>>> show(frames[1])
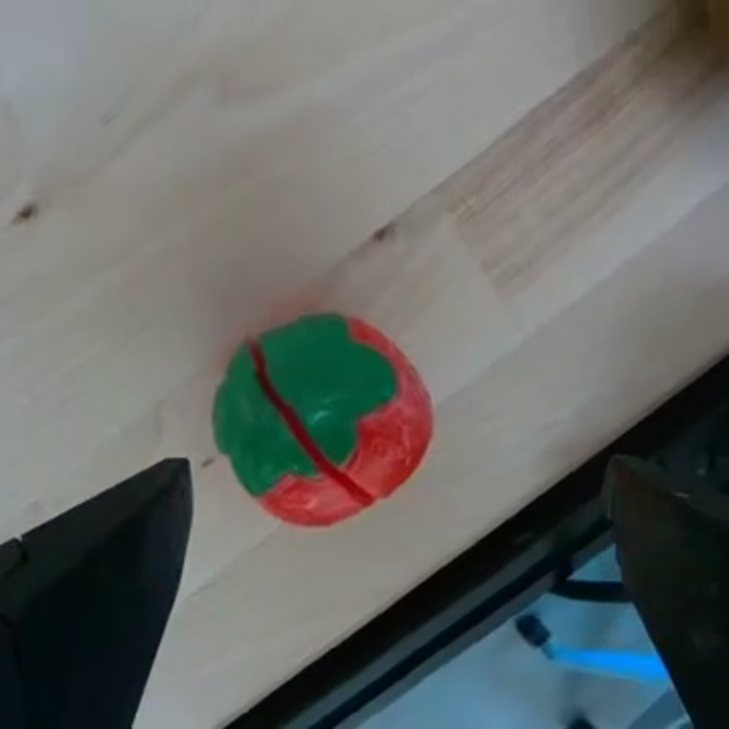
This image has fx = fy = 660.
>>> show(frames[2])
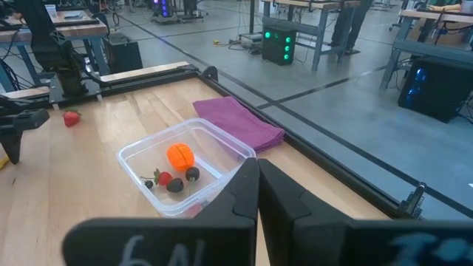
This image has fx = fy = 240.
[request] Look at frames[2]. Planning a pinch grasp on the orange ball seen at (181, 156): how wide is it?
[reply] around 41 mm
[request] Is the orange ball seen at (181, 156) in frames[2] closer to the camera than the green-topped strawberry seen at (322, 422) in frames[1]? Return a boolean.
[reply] false
